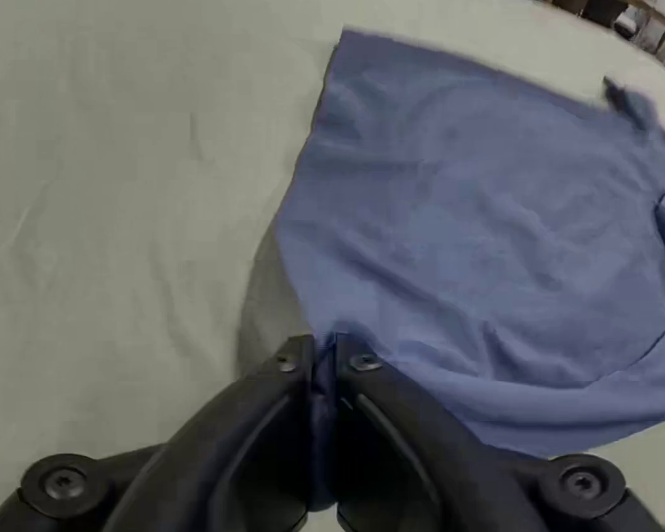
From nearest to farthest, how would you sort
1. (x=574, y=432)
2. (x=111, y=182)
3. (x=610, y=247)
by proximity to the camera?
(x=574, y=432) → (x=111, y=182) → (x=610, y=247)

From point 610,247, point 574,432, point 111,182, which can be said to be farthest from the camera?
point 610,247

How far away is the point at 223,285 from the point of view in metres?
0.21

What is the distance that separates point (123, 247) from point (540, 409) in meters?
0.26

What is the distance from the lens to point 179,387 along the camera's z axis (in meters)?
0.18

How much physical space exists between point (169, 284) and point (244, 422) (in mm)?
144

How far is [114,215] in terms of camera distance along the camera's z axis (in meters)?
0.21

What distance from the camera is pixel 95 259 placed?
0.649 feet

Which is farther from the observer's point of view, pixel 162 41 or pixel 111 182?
pixel 162 41

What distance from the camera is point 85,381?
0.17 meters

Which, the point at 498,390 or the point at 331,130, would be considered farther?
the point at 331,130

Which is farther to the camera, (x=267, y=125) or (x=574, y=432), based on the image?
(x=267, y=125)

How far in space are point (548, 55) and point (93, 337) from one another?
74.4cm

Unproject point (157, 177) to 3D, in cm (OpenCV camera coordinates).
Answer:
(-12.8, -6.0, 23.4)

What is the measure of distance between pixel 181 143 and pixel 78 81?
6.45 inches

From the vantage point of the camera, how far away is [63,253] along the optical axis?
193 millimetres

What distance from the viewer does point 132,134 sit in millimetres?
248

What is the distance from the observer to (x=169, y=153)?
0.25m

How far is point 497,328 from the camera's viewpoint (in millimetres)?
214

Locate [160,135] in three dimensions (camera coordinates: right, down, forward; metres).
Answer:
(-0.140, -0.100, 0.253)

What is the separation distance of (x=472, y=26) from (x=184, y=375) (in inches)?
25.52

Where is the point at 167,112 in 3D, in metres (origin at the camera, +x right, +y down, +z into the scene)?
(-0.144, -0.127, 0.267)
